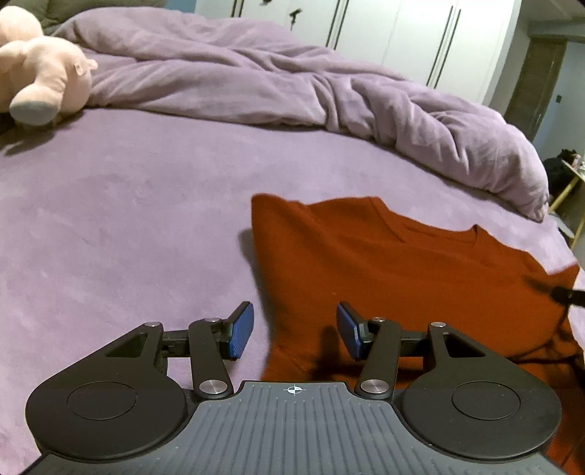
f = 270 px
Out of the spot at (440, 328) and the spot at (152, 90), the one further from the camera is the spot at (152, 90).
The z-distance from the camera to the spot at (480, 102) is 154.2 centimetres.
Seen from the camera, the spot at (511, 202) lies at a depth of 48.5 centimetres.
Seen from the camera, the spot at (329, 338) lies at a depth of 16.9 centimetres.
